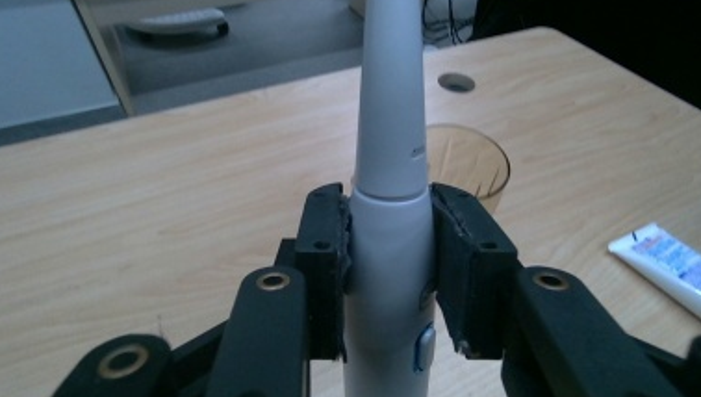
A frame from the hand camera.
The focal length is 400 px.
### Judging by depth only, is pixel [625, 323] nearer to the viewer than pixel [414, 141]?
no

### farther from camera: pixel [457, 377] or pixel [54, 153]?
pixel [54, 153]

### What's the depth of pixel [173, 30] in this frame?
around 1.588 m

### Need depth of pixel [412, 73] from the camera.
around 0.084 m

